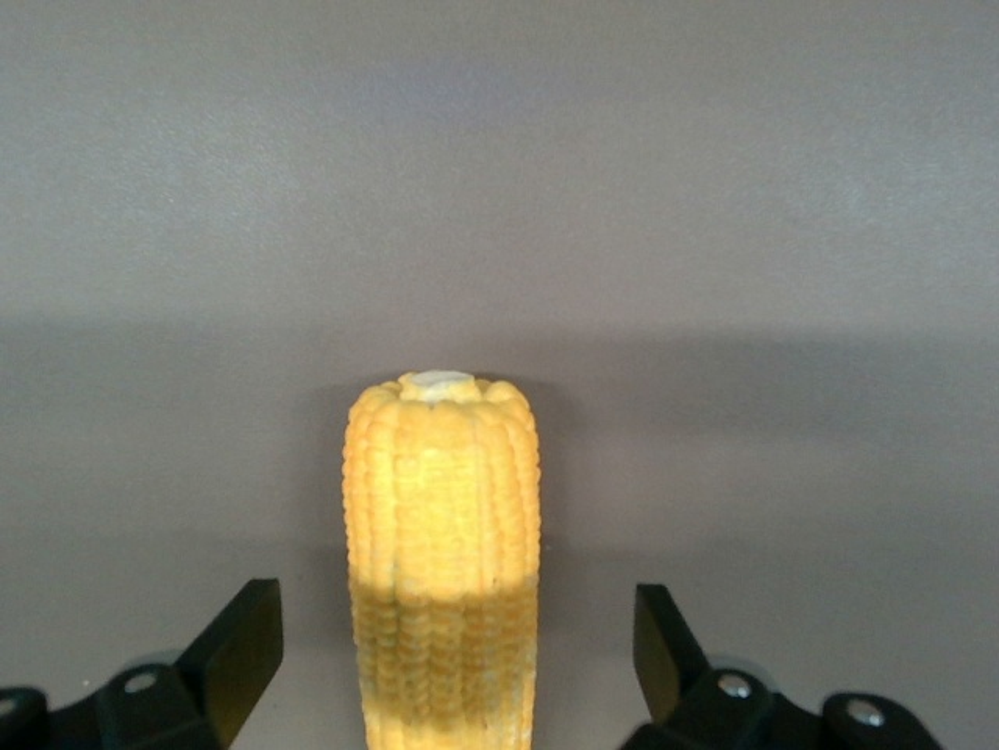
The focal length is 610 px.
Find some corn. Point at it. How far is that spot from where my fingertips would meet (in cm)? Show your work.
Where the fingertips would meet: at (463, 597), depth ≈ 16.4 cm
Corn: at (442, 472), depth ≈ 13.8 cm
Ahead = object depth - fingertip depth = 13.8 - 16.4 = -2.6 cm
Right of the fingertips ≈ -0.3 cm
Down from the fingertips ≈ -3.8 cm
Total distance = √(ahead² + right² + down²) = √((-2.6)² + (-0.3)² + (-3.8)²) = 4.6 cm
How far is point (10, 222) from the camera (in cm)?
17.3
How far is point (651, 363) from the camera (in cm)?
17.8
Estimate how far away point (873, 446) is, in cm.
18.1
